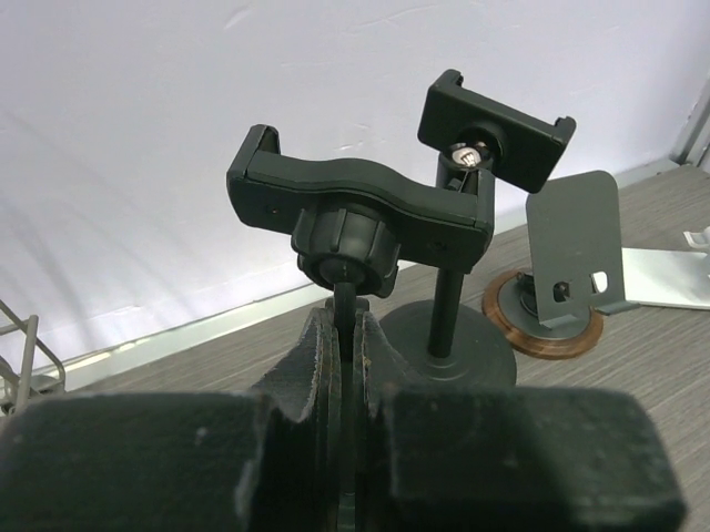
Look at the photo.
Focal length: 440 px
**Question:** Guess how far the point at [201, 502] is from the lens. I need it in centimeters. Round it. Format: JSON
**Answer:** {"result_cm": 3}

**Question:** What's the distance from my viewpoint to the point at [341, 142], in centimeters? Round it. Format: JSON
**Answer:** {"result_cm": 35}

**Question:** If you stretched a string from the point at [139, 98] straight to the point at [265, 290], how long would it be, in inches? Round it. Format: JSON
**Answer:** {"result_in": 8}

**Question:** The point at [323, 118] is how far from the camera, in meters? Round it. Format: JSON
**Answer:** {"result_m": 0.33}

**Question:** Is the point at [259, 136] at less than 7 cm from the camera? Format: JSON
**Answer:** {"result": false}

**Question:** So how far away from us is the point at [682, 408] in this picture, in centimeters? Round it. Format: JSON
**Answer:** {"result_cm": 29}

